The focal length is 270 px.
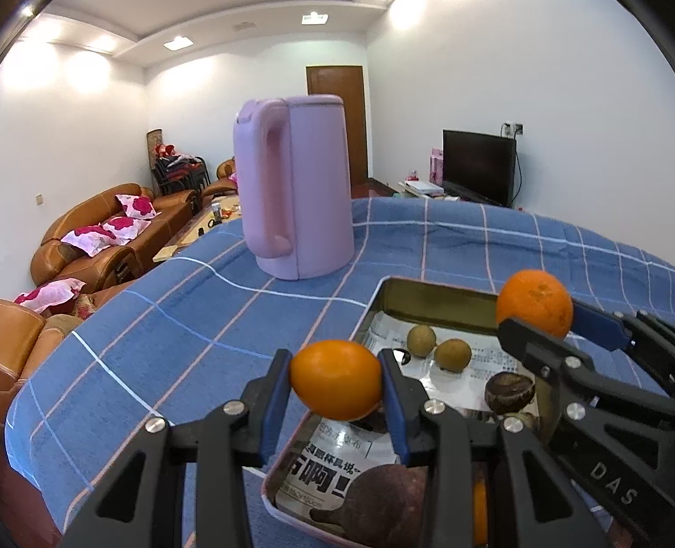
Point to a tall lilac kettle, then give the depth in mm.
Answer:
(293, 199), 278 mm

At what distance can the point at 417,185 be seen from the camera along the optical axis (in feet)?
6.767

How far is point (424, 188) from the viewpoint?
6.535ft

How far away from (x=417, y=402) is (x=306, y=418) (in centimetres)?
6.5

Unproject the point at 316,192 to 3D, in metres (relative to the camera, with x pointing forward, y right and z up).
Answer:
(0.287, -0.023, 0.090)

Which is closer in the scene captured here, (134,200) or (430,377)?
(430,377)

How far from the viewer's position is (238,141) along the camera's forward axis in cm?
20.0

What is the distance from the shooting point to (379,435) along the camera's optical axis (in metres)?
0.148

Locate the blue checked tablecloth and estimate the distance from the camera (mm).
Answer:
(166, 322), 237 mm

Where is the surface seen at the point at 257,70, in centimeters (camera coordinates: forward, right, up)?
(308.6, -118.6, 309.8)

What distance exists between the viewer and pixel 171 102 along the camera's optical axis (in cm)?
296.1

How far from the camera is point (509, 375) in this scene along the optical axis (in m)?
0.151

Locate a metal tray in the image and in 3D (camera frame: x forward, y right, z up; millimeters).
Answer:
(434,291), at (221, 84, -15)

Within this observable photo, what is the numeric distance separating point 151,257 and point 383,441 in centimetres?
227.3

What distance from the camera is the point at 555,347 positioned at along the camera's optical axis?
80mm

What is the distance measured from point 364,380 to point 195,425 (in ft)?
0.203

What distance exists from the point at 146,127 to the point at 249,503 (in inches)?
189.46

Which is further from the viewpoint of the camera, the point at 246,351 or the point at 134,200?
the point at 134,200

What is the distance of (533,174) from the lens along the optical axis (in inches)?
47.48
